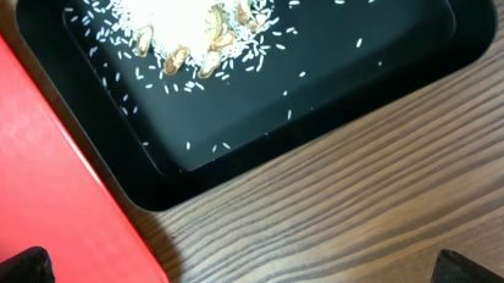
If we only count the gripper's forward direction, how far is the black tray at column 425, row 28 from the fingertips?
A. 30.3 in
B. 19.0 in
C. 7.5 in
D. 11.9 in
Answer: C
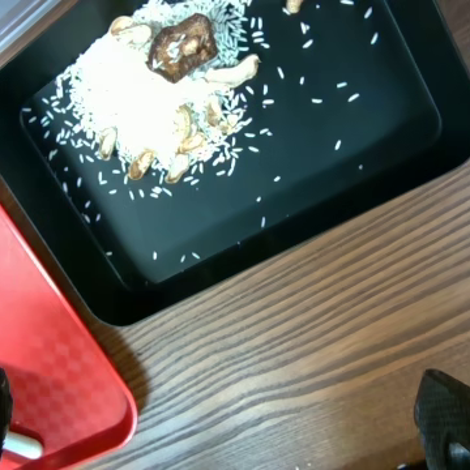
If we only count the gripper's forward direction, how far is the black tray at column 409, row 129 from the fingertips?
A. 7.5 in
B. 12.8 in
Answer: A
